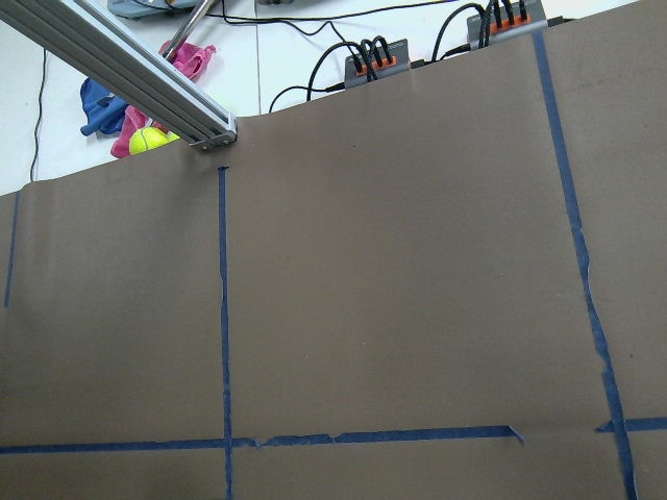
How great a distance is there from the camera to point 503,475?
0.44 metres

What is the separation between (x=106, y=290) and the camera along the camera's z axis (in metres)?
0.67

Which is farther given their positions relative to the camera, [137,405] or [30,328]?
[30,328]

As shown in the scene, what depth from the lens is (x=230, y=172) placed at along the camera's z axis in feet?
2.08

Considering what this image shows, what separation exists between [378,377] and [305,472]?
127 mm

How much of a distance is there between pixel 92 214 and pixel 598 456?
0.70 metres

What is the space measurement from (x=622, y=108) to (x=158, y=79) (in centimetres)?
46.8

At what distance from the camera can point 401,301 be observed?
51.0cm

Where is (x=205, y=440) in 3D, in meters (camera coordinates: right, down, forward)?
(-0.150, 0.223, 0.559)

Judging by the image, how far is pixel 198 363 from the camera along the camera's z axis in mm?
587

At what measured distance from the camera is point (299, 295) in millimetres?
556

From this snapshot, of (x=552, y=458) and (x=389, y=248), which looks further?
(x=389, y=248)

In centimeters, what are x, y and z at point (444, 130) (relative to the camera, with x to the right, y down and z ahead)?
(12.1, -13.0, 53.4)

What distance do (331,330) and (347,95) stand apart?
28.6 cm

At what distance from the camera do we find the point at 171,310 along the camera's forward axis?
62.0 centimetres

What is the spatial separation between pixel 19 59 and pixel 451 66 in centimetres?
100.3

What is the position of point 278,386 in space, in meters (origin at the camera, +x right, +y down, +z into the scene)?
(-0.063, 0.155, 0.540)

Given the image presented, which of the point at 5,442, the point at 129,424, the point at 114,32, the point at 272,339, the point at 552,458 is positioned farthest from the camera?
the point at 5,442

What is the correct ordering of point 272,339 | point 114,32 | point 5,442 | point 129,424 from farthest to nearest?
1. point 5,442
2. point 129,424
3. point 272,339
4. point 114,32

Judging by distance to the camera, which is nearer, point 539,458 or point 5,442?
point 539,458

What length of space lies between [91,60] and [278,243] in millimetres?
270

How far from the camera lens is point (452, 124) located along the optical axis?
532 millimetres

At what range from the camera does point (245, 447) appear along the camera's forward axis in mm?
538
